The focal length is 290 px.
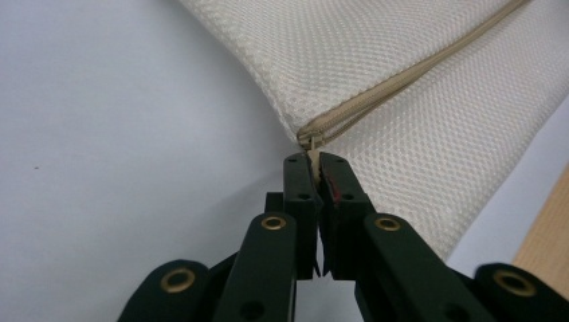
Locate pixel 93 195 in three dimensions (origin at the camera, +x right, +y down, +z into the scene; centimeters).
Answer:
(-8.3, 1.5, 12.5)

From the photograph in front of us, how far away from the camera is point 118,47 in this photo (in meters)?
0.169

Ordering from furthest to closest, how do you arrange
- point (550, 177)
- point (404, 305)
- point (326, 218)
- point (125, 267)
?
point (550, 177) > point (125, 267) > point (326, 218) > point (404, 305)

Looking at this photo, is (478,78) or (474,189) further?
(478,78)

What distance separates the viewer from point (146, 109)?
152 millimetres

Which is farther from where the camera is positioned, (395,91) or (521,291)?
(395,91)

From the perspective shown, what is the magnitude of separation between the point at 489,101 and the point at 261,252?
202 mm

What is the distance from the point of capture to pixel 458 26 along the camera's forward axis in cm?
20.7

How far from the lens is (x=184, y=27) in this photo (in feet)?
0.609

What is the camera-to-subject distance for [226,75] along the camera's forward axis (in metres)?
0.173

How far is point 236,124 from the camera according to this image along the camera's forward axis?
158 millimetres

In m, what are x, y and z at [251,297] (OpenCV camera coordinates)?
(-0.006, 0.023, 0.049)

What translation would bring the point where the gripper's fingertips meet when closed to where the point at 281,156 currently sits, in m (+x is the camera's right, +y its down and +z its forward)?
(-0.011, -0.010, 0.038)

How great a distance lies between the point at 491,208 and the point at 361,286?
0.138 metres

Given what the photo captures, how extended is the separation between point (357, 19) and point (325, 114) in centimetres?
10.0

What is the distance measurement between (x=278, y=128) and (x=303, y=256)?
0.316ft

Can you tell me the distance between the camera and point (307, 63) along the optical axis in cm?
16.4

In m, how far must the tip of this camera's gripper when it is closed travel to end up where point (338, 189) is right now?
0.033

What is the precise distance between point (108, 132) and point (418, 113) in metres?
0.169

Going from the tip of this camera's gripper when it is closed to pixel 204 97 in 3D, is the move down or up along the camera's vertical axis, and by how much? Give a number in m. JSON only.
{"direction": "up", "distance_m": 0.043}

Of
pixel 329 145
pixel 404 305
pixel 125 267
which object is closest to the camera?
pixel 404 305

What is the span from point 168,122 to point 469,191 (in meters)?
0.163

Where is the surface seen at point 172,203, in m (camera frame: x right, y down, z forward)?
(-0.050, 0.019, 0.130)

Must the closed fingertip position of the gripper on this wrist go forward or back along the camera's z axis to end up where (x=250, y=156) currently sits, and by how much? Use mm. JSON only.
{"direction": "forward", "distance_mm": 36}

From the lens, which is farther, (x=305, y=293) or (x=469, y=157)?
(x=469, y=157)

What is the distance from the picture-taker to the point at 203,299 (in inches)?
2.09

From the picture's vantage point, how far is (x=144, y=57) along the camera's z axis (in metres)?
0.169
